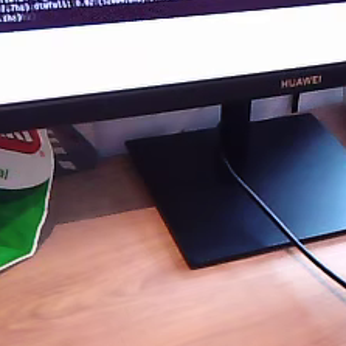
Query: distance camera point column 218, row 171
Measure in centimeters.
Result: About 61.2 centimeters.
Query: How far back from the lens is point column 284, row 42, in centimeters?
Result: I'd say 48.4 centimeters.
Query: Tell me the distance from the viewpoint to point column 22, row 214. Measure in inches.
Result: Roughly 21.3 inches from the viewpoint.
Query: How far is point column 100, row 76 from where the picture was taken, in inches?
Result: I'd estimate 18.1 inches.
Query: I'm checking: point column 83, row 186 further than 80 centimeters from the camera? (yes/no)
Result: no
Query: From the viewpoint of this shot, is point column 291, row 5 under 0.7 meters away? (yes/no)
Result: yes
